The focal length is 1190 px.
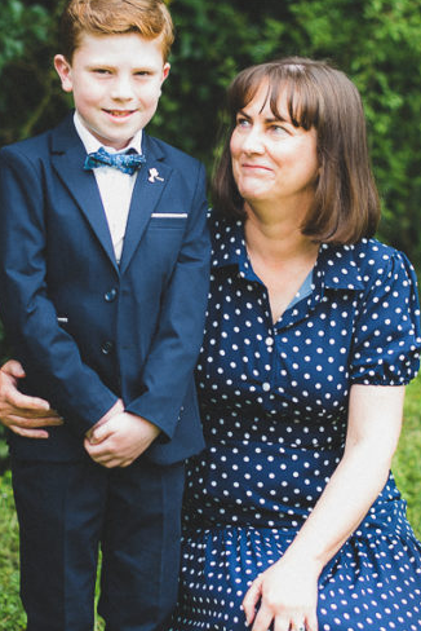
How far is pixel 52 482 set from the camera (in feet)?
7.84

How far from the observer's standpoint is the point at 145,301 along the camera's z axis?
2374 millimetres

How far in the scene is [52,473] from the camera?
239 cm

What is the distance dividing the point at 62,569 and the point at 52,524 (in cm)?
10

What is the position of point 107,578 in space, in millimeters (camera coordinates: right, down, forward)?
(-215, 548, 2522)

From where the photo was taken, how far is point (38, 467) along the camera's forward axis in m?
2.39

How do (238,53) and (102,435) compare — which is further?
(238,53)

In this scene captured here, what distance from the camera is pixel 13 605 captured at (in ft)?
11.5

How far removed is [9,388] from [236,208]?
2.23 ft

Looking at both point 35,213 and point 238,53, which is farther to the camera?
point 238,53

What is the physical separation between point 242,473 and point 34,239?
2.37ft

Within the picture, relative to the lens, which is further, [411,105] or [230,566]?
[411,105]

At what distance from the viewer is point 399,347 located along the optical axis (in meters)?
2.56

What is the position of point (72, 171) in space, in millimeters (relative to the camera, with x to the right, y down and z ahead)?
(-272, -285, 2344)

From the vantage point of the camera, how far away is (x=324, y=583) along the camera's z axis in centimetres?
251

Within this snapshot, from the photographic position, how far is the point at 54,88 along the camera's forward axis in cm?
479

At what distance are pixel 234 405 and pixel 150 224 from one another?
49 centimetres

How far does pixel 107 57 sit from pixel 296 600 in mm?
1125

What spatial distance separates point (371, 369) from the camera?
8.35 ft

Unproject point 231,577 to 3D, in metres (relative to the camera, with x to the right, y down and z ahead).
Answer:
(0.05, 0.55, 2.54)

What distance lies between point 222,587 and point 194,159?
2.96 ft
